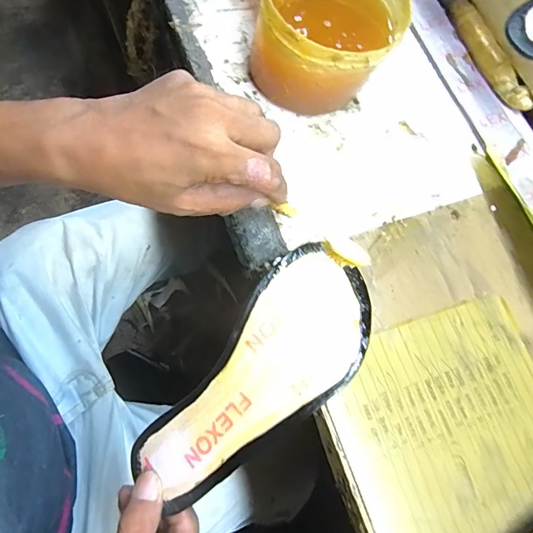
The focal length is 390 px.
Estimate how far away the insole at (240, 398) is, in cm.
28.5
